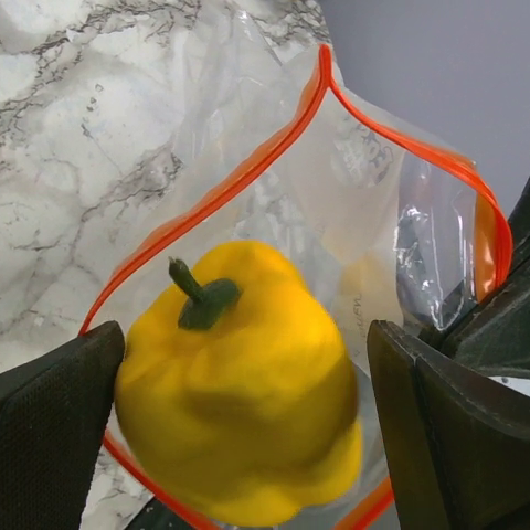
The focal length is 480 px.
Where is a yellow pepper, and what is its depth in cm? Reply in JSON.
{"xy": [235, 387], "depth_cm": 11.1}
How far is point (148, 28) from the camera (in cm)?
37.6
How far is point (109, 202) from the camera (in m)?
0.334
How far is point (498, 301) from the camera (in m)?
0.139
